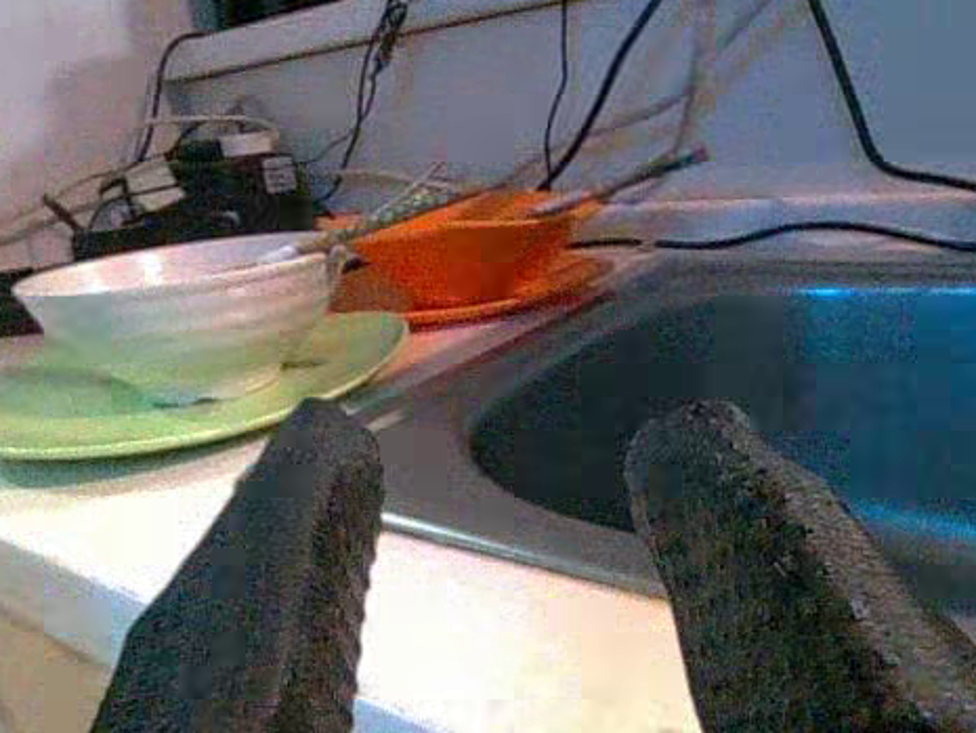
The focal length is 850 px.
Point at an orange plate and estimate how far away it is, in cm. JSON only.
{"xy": [569, 271], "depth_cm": 56.1}
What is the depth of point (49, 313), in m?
0.38
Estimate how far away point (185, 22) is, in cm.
104.0
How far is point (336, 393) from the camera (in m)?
0.39
